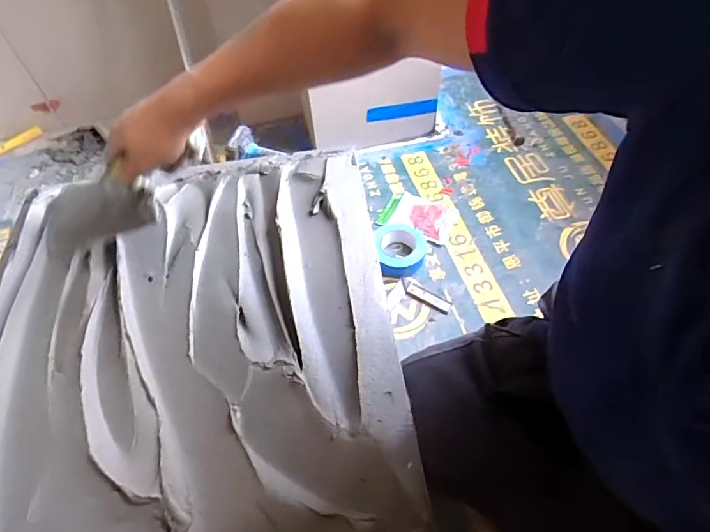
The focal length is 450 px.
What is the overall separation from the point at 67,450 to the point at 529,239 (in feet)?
3.156

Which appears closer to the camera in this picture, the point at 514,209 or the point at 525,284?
the point at 525,284

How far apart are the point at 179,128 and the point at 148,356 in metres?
0.255

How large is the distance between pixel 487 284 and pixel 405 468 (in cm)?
63.0

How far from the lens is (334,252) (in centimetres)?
59.7

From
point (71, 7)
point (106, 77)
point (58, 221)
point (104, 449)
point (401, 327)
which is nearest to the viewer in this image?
point (104, 449)

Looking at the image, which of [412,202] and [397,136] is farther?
[397,136]

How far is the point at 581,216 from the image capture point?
1116 mm

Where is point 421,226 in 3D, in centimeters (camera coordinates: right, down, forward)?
(16.0, -9.4, 108.9)

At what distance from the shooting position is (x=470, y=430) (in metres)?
0.533

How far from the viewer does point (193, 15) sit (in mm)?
1079

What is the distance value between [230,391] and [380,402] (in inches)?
6.40

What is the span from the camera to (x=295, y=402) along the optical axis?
0.477m

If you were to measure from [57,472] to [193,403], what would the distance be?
5.57 inches

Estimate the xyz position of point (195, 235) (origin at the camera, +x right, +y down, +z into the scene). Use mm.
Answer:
(-222, -42, 631)

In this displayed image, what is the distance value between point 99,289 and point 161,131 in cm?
24.0

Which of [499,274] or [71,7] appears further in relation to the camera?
[71,7]

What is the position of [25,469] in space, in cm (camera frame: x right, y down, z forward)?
(-33.0, 20.4, 45.3)

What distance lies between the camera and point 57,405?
1.635 ft

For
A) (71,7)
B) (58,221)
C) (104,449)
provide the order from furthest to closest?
(71,7) > (58,221) > (104,449)

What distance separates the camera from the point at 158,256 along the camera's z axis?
0.597m

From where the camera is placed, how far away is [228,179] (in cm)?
67.9

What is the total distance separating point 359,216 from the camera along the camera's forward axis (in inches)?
25.16
